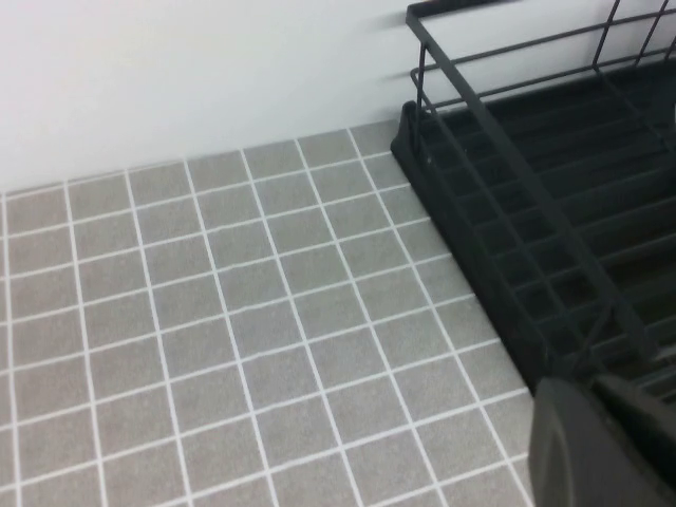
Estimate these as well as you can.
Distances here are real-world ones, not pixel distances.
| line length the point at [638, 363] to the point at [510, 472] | 0.12 m |
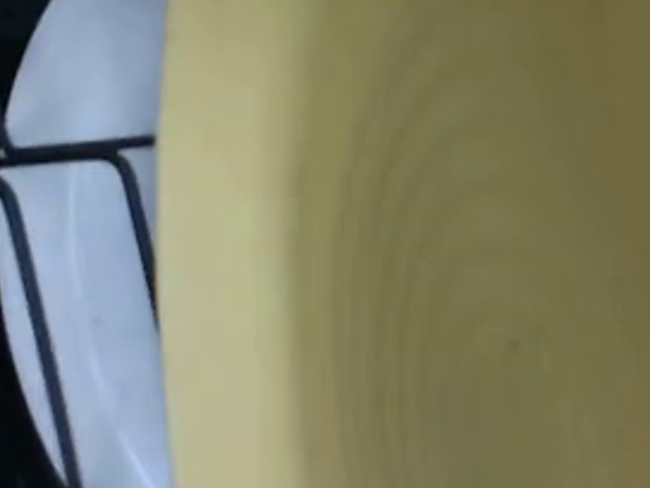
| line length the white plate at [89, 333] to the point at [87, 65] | 0.06 m |
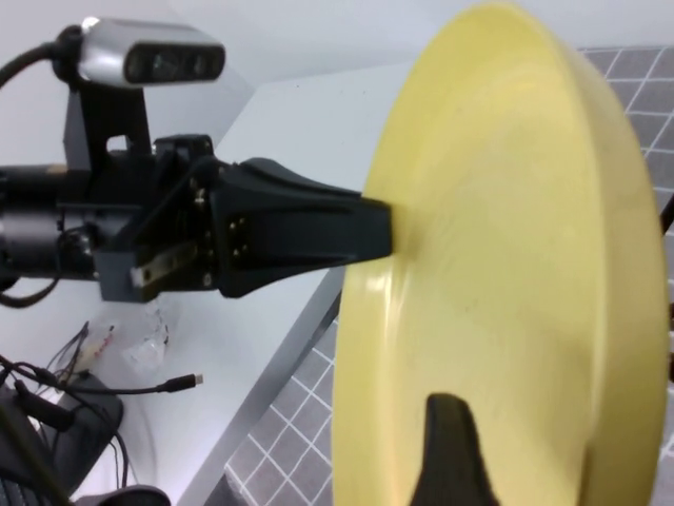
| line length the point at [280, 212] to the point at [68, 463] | 0.80 m |
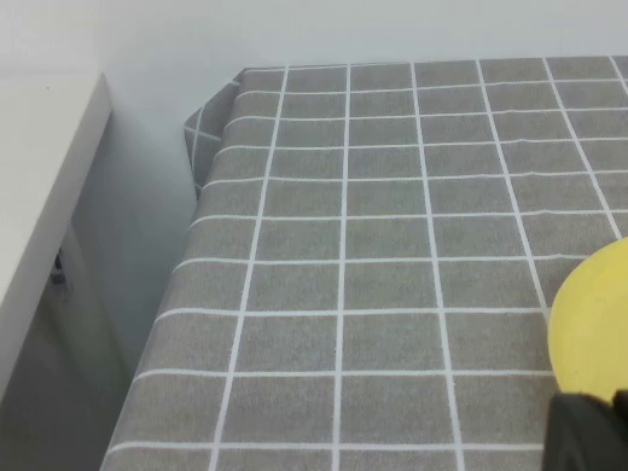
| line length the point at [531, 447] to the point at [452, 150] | 0.23 m |
